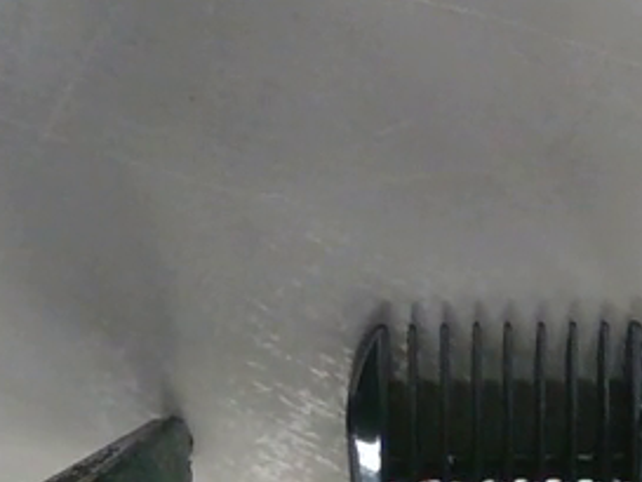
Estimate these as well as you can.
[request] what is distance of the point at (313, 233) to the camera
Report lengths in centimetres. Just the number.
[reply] 13.3
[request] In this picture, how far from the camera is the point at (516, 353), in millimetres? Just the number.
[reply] 139
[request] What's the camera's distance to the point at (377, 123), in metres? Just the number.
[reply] 0.125
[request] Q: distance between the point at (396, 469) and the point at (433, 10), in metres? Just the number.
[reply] 0.071
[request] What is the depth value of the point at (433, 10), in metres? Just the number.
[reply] 0.117
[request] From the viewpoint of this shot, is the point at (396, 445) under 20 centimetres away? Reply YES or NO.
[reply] YES
